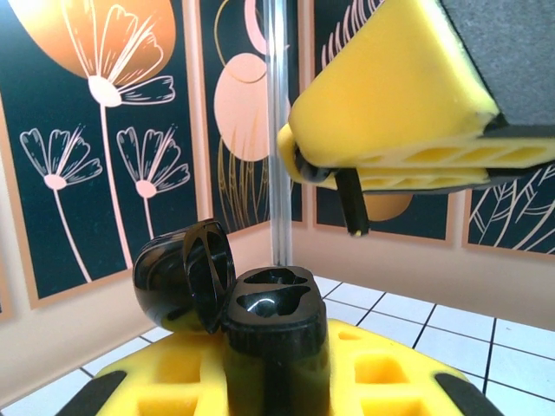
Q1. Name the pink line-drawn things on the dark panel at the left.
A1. Flowers

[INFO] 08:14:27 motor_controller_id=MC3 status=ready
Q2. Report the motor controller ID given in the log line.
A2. MC3

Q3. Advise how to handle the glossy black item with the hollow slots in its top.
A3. Hold it steady and avoid putting force on its hinged part.

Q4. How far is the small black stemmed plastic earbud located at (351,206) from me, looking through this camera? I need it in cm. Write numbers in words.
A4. nine centimetres

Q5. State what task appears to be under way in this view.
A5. A small black part seems to be being put into or taken out of its case.

